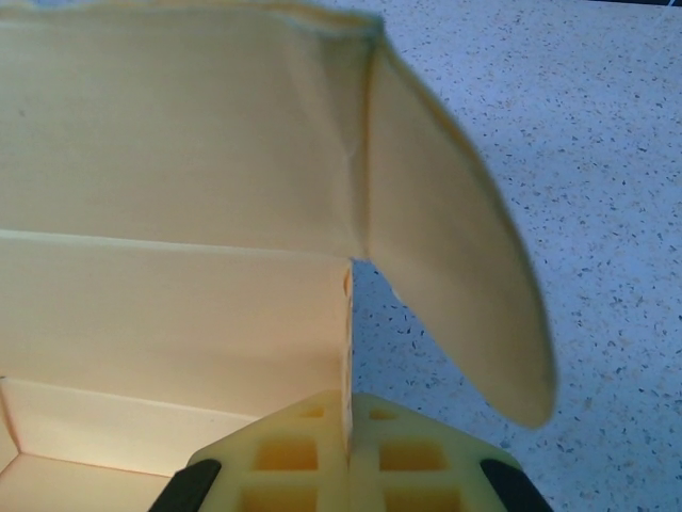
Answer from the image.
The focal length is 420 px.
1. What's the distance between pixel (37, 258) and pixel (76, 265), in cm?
approximately 1 centimetre
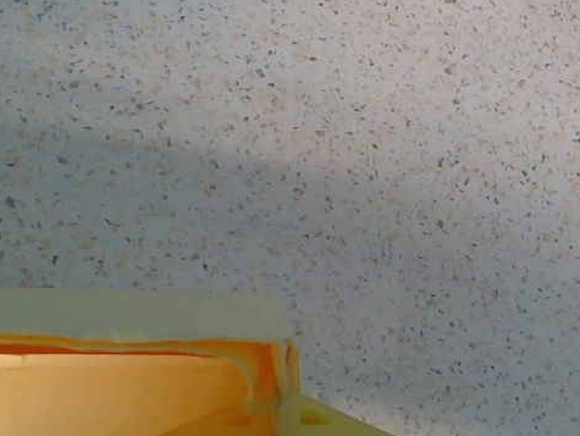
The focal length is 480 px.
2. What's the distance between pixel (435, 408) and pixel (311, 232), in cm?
approximately 9 centimetres
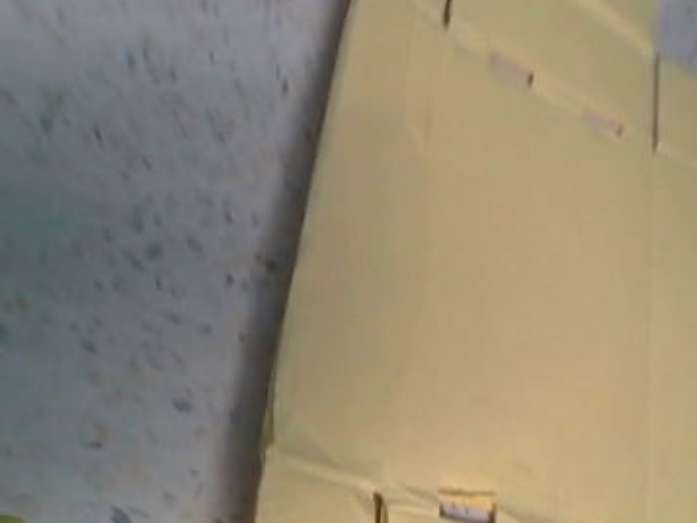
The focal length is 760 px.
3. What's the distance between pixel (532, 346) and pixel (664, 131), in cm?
approximately 12 centimetres
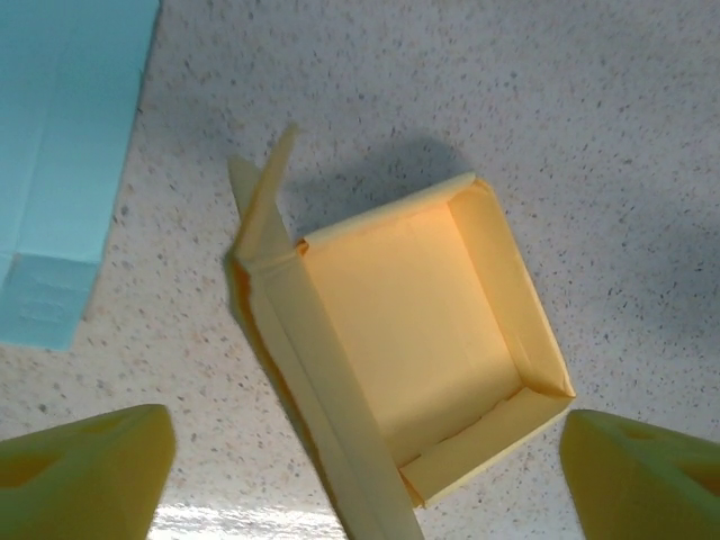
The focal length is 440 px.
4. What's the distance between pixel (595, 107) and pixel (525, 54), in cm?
approximately 7 centimetres
